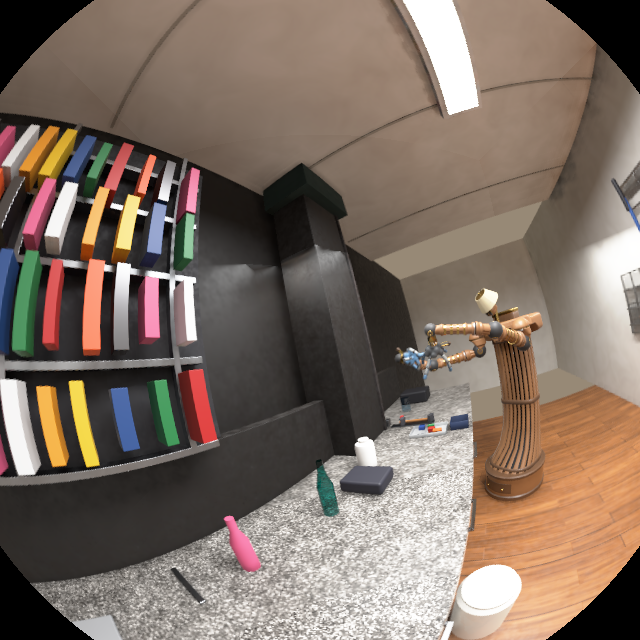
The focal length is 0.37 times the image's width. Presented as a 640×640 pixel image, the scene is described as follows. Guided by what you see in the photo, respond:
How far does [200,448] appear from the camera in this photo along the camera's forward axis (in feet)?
2.07

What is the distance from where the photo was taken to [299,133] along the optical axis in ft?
4.27

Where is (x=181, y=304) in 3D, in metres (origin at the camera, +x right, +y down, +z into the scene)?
(-0.440, -0.049, 0.661)

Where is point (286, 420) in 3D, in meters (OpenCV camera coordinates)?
(-0.182, 0.546, 1.195)

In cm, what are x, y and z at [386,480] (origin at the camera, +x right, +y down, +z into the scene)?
(30.5, 73.5, 87.9)

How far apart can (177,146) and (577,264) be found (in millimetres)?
4989

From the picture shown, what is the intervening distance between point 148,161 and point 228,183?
1166mm

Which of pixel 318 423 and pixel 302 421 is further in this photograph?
pixel 318 423

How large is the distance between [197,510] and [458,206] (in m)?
3.75

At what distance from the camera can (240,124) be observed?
1.11 meters

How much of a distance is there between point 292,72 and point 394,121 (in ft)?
2.74

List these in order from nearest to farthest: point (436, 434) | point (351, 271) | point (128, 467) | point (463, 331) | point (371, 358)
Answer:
point (128, 467) < point (463, 331) < point (436, 434) < point (371, 358) < point (351, 271)

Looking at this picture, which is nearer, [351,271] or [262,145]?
[262,145]

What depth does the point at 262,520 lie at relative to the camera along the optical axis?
2.446ft

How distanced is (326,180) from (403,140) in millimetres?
779

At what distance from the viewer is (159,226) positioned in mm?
609

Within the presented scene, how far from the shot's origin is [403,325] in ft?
15.79

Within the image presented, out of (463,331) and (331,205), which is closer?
(463,331)

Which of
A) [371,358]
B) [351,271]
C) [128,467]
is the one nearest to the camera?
[128,467]

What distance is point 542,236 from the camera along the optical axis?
9.533 feet

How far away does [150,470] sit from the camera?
565 mm

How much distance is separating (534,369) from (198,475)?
7.514ft

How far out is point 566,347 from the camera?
113.29 inches
